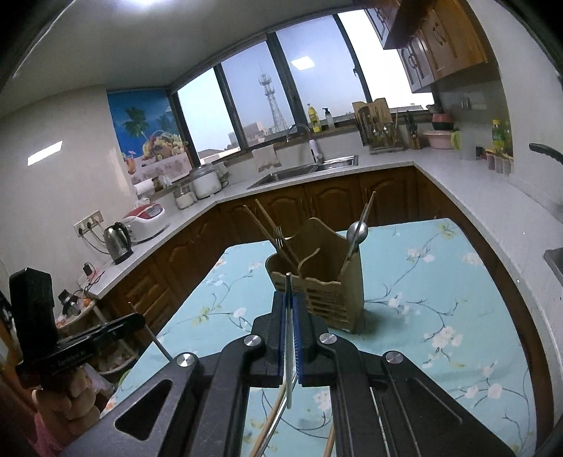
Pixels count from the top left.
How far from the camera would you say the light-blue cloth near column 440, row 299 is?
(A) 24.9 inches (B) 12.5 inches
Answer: (B) 12.5 inches
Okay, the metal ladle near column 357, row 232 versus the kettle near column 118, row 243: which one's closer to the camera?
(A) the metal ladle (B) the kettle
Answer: (A) the metal ladle
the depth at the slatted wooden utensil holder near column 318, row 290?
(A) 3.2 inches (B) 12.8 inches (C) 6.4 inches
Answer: (B) 12.8 inches
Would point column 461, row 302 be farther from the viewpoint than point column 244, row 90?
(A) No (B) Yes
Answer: (A) No
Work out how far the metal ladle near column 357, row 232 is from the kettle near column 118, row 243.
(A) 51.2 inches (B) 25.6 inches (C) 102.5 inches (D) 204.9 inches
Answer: (A) 51.2 inches
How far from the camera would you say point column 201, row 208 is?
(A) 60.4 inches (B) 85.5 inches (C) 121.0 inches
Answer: (A) 60.4 inches
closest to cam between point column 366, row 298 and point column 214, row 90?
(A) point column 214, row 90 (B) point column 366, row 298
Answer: (B) point column 366, row 298
